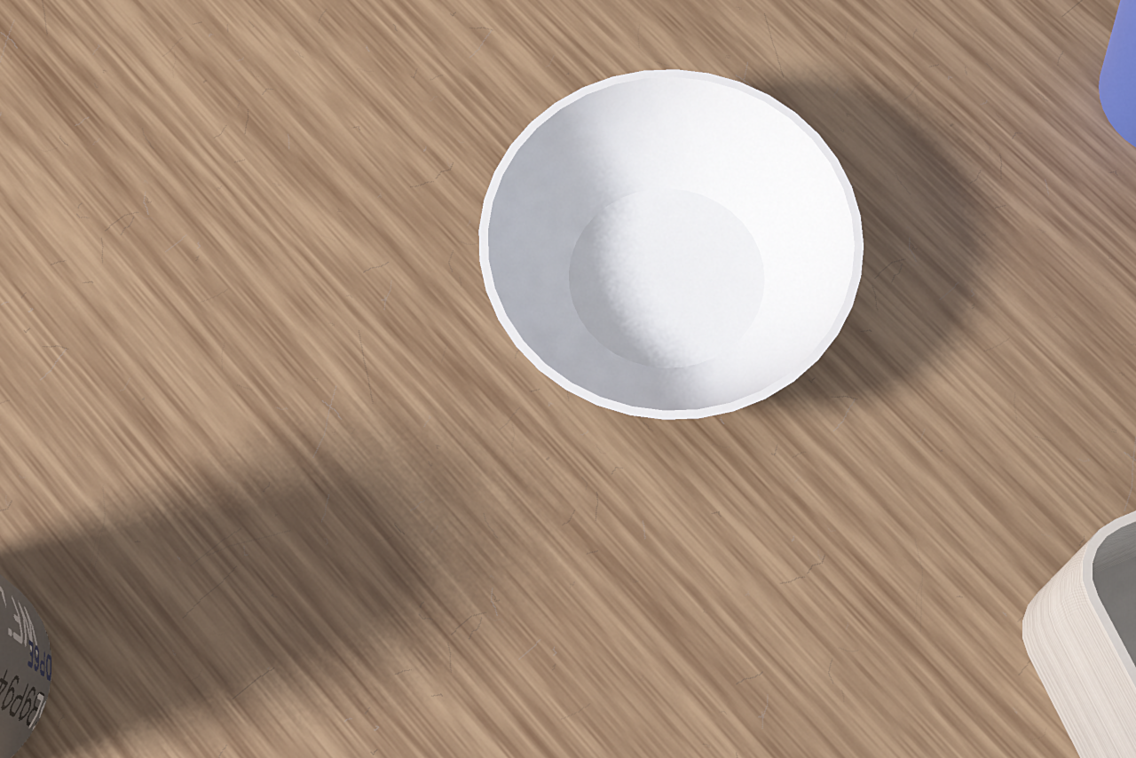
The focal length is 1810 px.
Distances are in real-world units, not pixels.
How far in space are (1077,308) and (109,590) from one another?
0.341 m

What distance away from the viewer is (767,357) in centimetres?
60.5

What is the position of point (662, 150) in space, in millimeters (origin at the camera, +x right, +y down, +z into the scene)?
(33, -80, 635)

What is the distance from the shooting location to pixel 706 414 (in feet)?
1.891

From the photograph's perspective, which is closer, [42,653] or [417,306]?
[42,653]

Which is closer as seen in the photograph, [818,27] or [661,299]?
[661,299]

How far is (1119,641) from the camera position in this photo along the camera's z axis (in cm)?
50.9

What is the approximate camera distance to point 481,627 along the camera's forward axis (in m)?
0.589

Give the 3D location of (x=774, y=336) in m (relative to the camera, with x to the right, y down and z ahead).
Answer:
(0.069, -0.014, 0.611)

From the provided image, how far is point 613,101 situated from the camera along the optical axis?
0.623 meters

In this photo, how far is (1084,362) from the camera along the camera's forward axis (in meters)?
0.620

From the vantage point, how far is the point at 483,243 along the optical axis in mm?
598

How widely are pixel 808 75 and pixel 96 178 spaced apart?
10.18 inches

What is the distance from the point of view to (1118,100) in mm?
635

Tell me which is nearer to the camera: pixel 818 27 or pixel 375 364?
pixel 375 364

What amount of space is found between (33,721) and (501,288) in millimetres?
203

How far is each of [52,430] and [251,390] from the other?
0.223 ft
